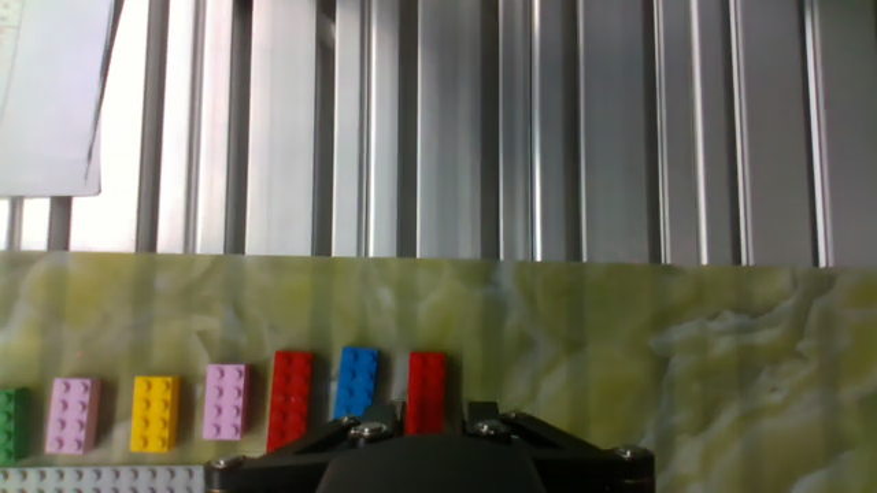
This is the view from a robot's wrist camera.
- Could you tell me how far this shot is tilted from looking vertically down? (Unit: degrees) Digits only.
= 7
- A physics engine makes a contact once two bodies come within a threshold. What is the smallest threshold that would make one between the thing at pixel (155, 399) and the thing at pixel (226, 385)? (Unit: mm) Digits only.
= 12
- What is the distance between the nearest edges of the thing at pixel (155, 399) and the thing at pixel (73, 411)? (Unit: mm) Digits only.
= 17
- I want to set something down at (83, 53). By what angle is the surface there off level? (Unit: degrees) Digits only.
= 1
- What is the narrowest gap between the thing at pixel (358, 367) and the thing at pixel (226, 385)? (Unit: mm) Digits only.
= 38
